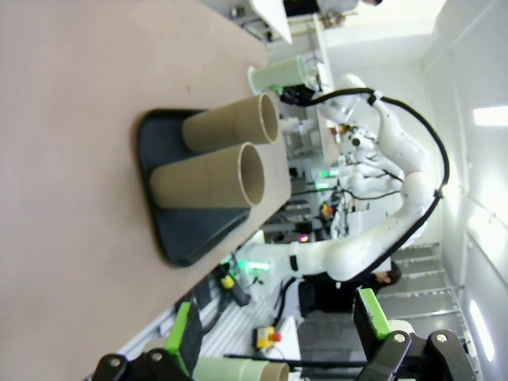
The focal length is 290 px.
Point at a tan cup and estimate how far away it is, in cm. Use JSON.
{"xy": [249, 119], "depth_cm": 43.5}
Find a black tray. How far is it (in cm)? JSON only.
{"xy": [187, 232], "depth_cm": 49.5}
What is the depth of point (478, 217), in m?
3.061
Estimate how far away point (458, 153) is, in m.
3.596
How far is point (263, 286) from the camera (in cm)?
98.6
